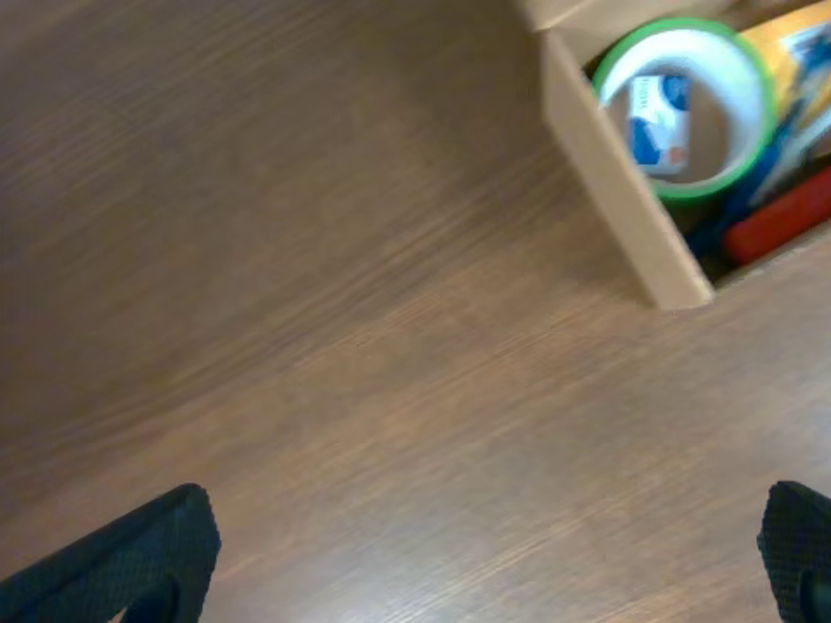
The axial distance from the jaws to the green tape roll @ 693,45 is 0.247m.
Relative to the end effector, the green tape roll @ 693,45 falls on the right.
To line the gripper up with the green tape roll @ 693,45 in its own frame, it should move 0.101m right and 0.069m up.
